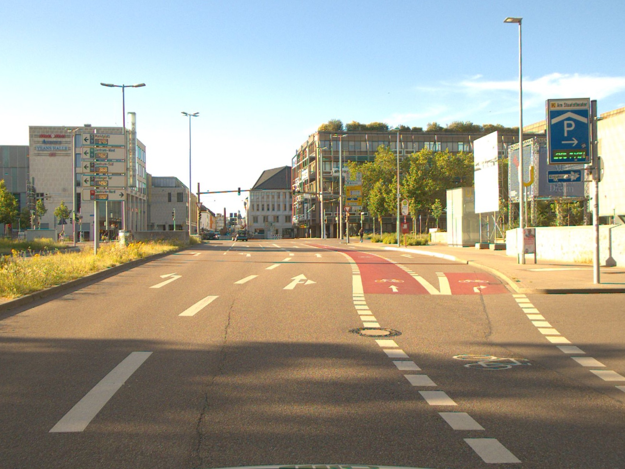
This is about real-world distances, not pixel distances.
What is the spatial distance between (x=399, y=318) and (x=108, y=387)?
18.8 ft

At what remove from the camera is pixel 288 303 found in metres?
12.5

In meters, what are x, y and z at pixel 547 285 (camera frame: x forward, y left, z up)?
(14.52, -5.34, -1.12)

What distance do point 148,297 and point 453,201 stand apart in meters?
38.0

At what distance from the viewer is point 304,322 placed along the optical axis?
1013 cm

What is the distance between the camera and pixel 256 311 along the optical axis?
1137 centimetres

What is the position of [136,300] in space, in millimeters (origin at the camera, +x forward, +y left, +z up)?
(12602, 3534, -1272)

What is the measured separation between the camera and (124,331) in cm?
900

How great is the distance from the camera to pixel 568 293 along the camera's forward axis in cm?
1374

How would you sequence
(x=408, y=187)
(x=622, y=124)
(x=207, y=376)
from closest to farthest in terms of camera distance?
(x=207, y=376) → (x=408, y=187) → (x=622, y=124)

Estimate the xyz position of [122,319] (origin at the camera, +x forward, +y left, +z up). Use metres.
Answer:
(10.10, 3.06, -1.30)

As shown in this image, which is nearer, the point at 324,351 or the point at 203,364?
the point at 203,364

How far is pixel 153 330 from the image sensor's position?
29.9 ft

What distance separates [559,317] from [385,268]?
465 inches

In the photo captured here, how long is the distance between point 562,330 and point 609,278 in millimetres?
7400

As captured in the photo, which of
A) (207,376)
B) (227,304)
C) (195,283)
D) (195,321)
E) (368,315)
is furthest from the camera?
(195,283)

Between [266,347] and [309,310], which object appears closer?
[266,347]

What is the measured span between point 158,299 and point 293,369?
21.7ft

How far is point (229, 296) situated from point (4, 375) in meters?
7.25

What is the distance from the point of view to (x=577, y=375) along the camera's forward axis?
6862 millimetres

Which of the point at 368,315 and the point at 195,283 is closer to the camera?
the point at 368,315

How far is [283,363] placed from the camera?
716cm

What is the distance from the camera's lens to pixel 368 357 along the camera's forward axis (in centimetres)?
765
